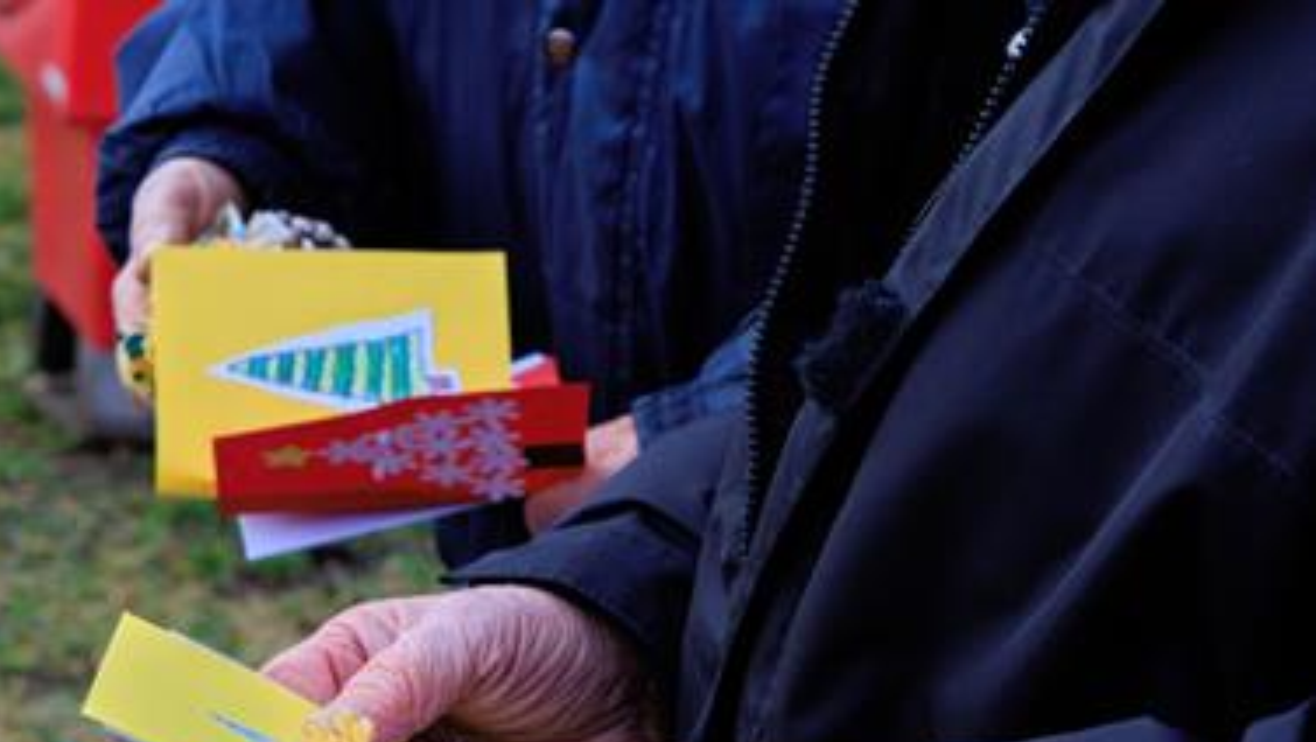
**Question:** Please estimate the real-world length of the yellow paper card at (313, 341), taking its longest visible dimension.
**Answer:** Around 0.14 metres

